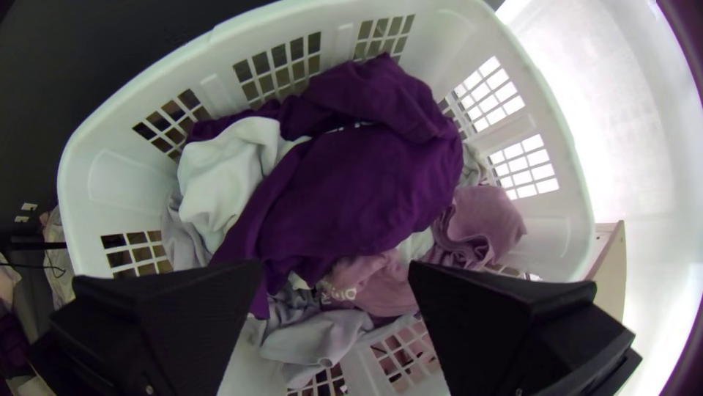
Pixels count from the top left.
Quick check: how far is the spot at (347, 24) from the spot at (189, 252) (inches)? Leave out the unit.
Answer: 12.8
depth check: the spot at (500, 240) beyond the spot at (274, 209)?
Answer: Yes
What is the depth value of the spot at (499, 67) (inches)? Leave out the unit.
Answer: 9.7
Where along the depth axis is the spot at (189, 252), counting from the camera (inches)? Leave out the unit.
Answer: 11.0
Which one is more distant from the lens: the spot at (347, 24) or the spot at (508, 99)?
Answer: spot at (508, 99)
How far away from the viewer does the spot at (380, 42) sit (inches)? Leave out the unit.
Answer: 10.7
